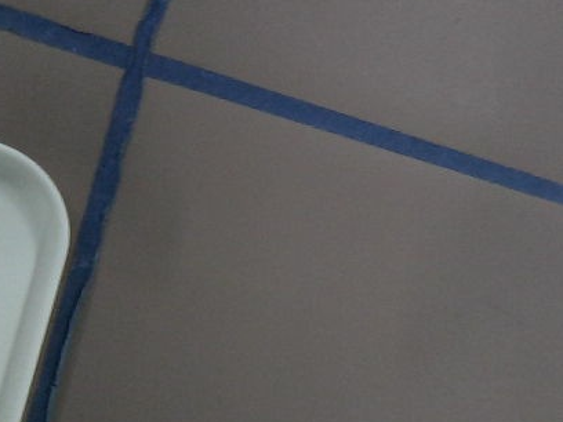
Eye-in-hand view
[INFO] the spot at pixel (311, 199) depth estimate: 11.1 in.
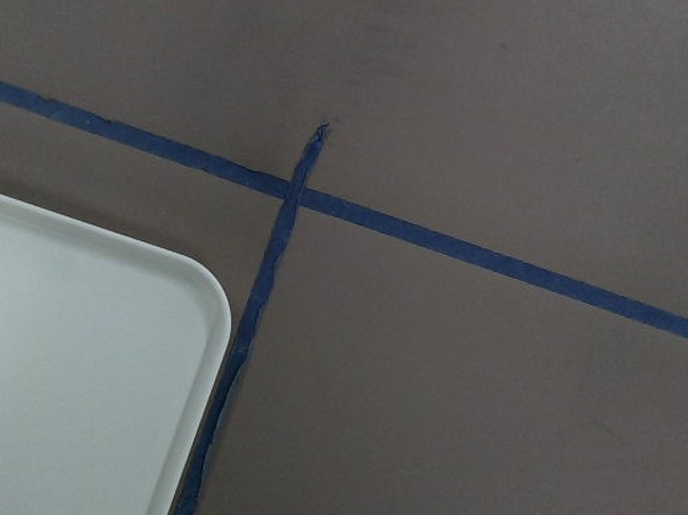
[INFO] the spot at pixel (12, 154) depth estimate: 12.0 in.
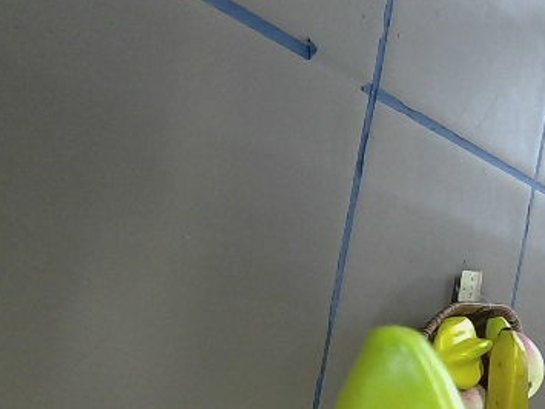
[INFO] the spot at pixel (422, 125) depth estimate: 27.1 in.
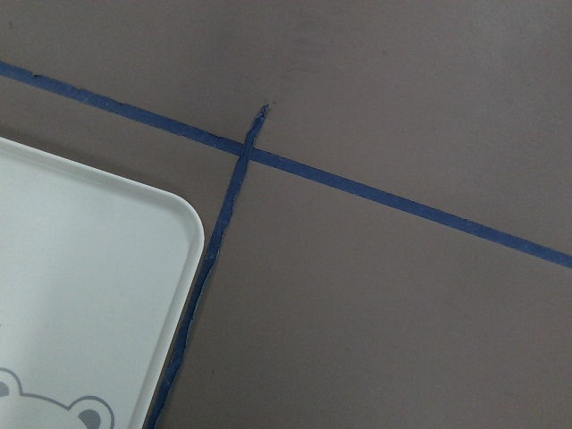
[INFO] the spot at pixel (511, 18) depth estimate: 13.4 in.
